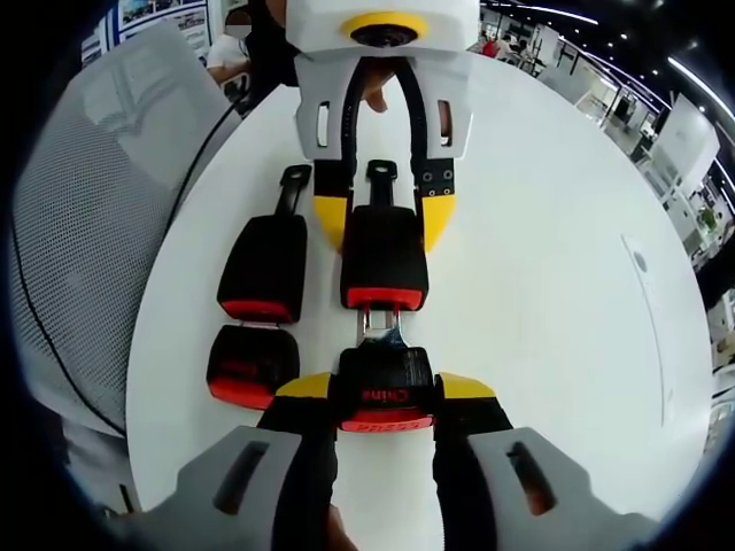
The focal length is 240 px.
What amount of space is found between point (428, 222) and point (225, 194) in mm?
206

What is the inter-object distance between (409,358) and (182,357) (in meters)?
0.16

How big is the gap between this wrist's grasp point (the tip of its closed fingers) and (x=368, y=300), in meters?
0.05

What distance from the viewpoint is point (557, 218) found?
0.736ft

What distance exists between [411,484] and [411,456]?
2.1 centimetres

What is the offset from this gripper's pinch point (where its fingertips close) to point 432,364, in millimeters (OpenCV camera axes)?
(32, -6, 20)

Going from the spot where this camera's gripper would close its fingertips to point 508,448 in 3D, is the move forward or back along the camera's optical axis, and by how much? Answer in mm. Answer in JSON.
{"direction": "back", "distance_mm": 76}

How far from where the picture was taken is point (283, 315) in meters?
0.13

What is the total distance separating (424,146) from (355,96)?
0.158ft

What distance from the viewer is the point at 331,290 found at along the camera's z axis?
0.17 meters

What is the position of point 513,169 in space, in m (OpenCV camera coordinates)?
(0.180, -0.139, 0.259)

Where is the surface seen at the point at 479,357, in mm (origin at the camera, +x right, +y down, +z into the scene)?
(71, 55, 148)

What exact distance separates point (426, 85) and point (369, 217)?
0.09 meters

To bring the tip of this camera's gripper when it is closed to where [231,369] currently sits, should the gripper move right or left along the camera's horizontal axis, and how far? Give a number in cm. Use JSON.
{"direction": "left", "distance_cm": 8.0}

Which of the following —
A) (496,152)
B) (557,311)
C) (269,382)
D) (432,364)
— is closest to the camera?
(269,382)

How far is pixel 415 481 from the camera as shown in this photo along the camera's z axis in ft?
0.35

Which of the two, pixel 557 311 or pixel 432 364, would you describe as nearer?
pixel 432 364

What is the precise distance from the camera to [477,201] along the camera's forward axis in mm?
222

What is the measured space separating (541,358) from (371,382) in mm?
132

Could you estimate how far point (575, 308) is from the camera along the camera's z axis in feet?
0.56

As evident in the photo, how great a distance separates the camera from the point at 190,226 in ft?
0.62

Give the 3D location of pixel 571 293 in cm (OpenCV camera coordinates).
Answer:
(18.7, 1.6, 17.8)

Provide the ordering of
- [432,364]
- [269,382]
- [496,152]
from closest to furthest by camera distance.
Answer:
[269,382]
[432,364]
[496,152]

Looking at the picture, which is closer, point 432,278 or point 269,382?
point 269,382

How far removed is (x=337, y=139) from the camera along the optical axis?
0.12 meters

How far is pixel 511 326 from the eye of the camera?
0.525 ft

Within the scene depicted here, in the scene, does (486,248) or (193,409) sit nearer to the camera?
(193,409)
